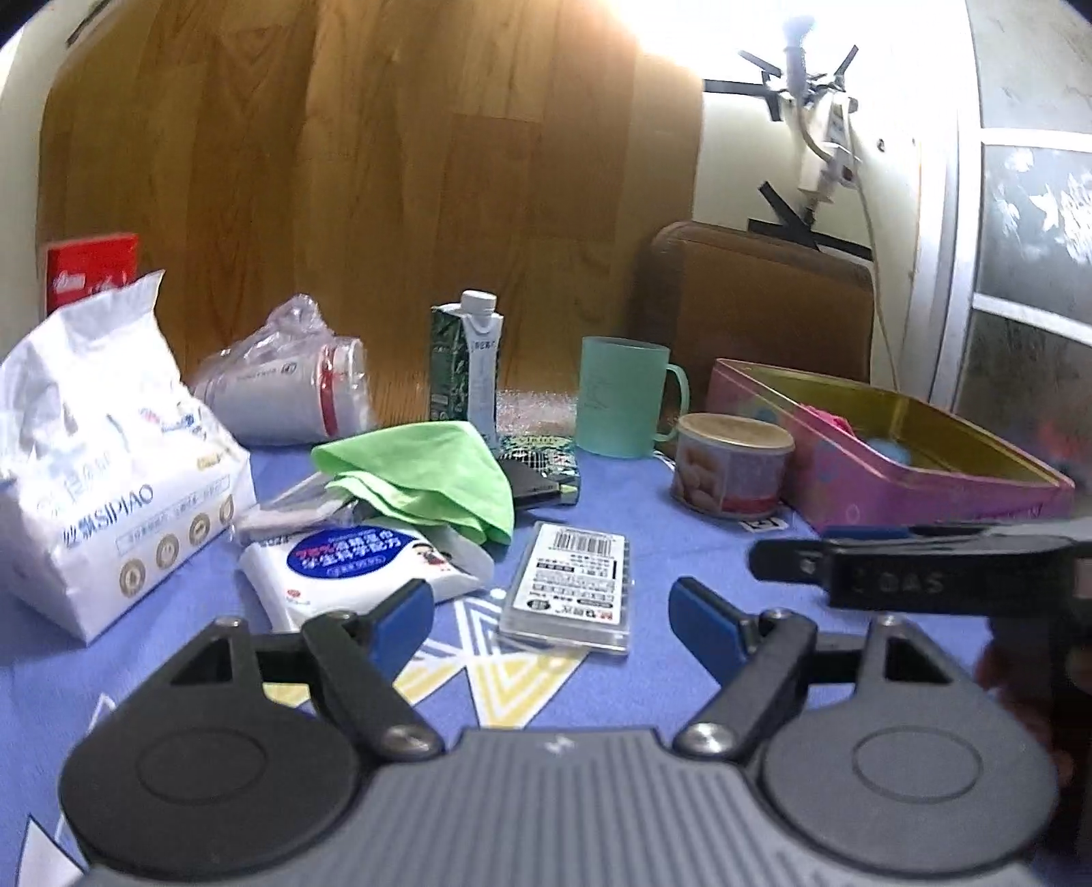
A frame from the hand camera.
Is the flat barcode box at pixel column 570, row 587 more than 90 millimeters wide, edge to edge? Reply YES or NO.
NO.
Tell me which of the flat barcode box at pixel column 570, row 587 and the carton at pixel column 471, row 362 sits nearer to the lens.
flat barcode box
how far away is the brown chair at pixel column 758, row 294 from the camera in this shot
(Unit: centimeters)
51.4
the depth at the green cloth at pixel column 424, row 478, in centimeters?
26.1
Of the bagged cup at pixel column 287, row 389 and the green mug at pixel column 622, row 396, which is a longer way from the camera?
green mug
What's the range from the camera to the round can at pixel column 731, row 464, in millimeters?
317
